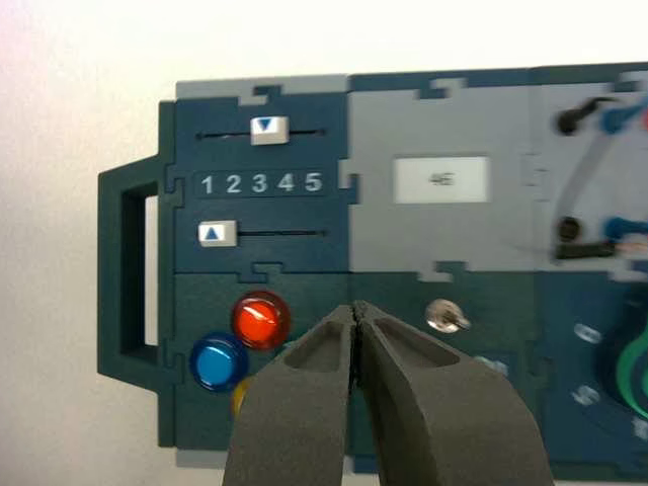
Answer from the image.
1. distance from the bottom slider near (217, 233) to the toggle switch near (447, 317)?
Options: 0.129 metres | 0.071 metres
0.129 metres
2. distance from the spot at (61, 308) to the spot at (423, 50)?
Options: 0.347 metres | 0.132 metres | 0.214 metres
0.347 metres
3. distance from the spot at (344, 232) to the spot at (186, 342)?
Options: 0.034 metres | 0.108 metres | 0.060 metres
0.108 metres
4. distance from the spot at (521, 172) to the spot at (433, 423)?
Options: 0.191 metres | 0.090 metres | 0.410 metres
0.191 metres
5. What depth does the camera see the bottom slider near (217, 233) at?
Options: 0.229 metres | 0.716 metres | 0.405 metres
0.229 metres
